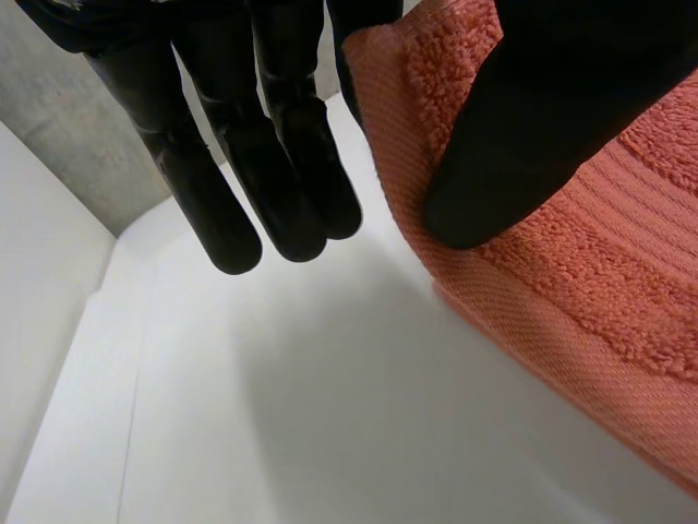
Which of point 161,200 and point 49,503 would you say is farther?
point 161,200

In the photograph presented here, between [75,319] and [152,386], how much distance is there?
0.583 feet

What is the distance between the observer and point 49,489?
210 mm

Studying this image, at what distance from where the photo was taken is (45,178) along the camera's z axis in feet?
1.483

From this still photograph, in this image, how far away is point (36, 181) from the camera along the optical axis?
0.434 m

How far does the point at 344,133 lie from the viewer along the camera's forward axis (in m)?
0.417

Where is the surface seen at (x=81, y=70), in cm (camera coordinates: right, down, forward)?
(-28.9, -21.0, 45.6)

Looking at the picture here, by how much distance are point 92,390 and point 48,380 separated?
6.2 centimetres

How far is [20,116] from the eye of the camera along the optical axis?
45.8cm

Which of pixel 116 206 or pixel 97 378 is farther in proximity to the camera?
pixel 116 206

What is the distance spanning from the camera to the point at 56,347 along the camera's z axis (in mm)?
322

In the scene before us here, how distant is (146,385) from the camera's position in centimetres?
23.9

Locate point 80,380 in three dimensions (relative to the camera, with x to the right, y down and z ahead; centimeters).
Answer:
(-17.8, 7.6, 28.0)

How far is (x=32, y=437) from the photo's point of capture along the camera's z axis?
10.12 inches

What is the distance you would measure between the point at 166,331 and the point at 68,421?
0.073m

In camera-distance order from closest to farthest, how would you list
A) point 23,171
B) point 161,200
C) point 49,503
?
point 49,503
point 23,171
point 161,200

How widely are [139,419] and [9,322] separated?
0.157 meters

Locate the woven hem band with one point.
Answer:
[545, 340]
